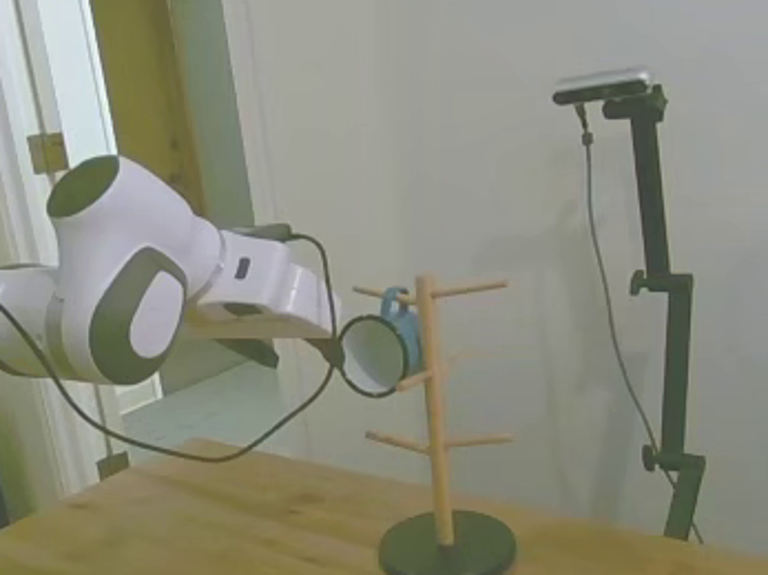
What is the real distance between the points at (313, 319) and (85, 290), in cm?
20.9
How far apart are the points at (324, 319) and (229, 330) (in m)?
0.117
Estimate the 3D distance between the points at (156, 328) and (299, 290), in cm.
14.5
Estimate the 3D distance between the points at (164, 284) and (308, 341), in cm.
21.0
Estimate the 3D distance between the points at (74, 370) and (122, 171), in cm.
16.0
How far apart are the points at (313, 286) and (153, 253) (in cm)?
15.9
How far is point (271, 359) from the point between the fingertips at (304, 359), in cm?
4.0
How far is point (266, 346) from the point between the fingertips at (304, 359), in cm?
4.5
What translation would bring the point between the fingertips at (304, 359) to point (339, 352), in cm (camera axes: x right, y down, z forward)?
3.8, -0.8, -3.2
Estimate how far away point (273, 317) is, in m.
0.802
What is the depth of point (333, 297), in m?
0.800
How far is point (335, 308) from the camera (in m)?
0.802
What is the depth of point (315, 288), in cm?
78.1
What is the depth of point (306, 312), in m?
0.770
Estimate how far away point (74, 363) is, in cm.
67.3
